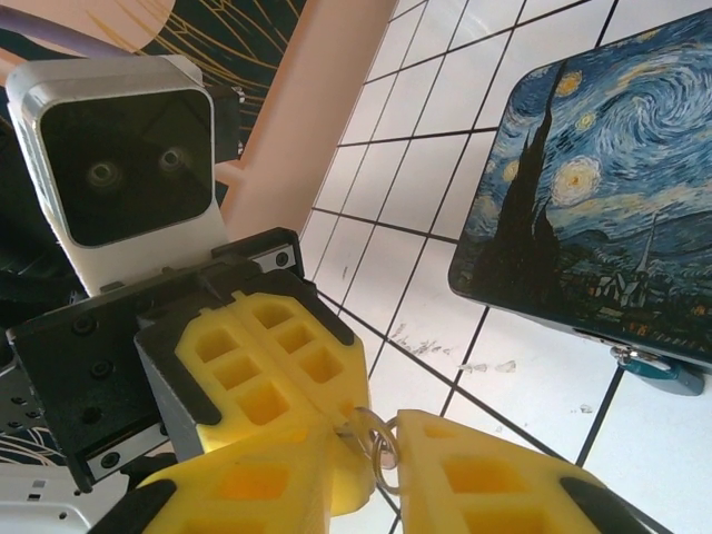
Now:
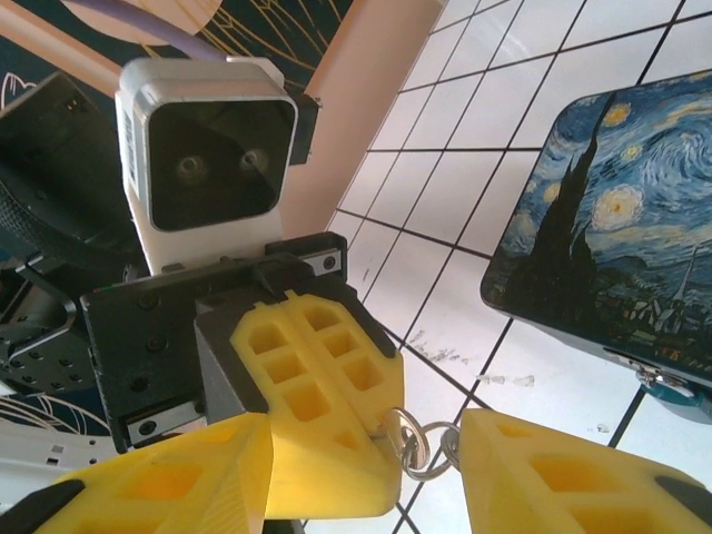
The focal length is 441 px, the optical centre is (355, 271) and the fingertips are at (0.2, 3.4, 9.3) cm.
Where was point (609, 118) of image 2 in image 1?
[561, 88]
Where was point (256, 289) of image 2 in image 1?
[202, 296]
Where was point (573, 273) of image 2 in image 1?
[537, 252]
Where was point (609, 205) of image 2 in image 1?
[567, 178]
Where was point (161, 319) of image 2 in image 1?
[103, 342]
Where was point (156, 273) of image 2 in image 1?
[94, 294]
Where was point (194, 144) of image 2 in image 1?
[102, 147]
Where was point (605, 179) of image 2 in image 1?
[562, 152]
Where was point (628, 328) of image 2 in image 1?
[594, 306]
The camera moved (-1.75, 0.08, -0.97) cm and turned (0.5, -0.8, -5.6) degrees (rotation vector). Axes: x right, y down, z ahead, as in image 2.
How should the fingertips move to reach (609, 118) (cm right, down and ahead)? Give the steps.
Same point in image 1: (561, 88)
Lens distortion: small
With the camera's turn undone = (561, 88) rotated by (-0.5, 0.8, 5.6) degrees = (585, 113)
Shift in x = 585 − 609 = -24 px
Pixels from centre = 585 − 355 = 230 px
Depth = (focal length × move right − pixels from centre × move ahead) / shift = (441 × (-1.75) − 230 × (-0.97)) / (-24) = (-771.75 − (-223.1)) / (-24) = -548.65 / (-24) = 22.9 cm
Right of the camera ≈ 13.3 cm
Down from the camera ≈ -8.1 cm
Offset = (right, down, depth) − fingertips = (13.3, -8.1, 22.9) − (0.2, 3.4, 9.3) = (13.1, -11.5, 13.6) cm
Is that point where the fingertips would close? no
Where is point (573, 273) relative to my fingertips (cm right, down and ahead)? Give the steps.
Same point in image 1: (537, 252)
Lens distortion: small
With the camera's turn undone = (537, 252) rotated by (-0.5, 0.8, 5.6) degrees = (545, 274)
Shift in x = 545 − 573 = -28 px
Pixels from centre = 545 − 355 = 190 px
Depth = (focal length × move right − pixels from centre × move ahead) / shift = (441 × (-1.75) − 190 × (-0.97)) / (-28) = (-771.75 − (-184.3)) / (-28) = -587.45 / (-28) = 21.0 cm
Right of the camera = (x − centre x) × depth / focal length = (573 − 355) × 21.0 / 441 = 10.4 cm
Down from the camera = (y − centre y) × depth / focal length = (273 − 271) × 21.0 / 441 = 0.1 cm
Offset = (right, down, depth) − fingertips = (10.4, 0.1, 21.0) − (0.2, 3.4, 9.3) = (10.2, -3.3, 11.7) cm
Is that point where the fingertips would close? no
